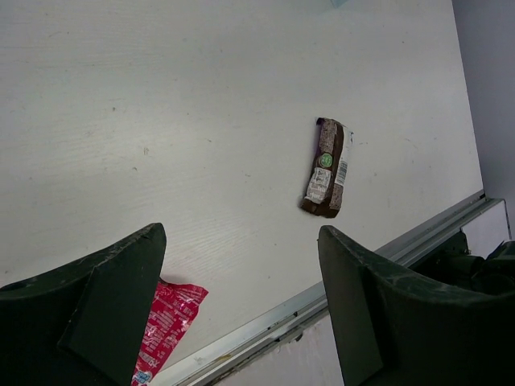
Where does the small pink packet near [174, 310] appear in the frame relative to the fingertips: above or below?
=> In the frame, the small pink packet near [174, 310] is below the fingertips.
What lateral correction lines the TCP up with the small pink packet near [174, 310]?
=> Estimate: 6.2 cm to the left.
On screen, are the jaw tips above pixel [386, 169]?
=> No.
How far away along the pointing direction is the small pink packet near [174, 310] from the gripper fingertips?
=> 1.5 cm along the approach axis.
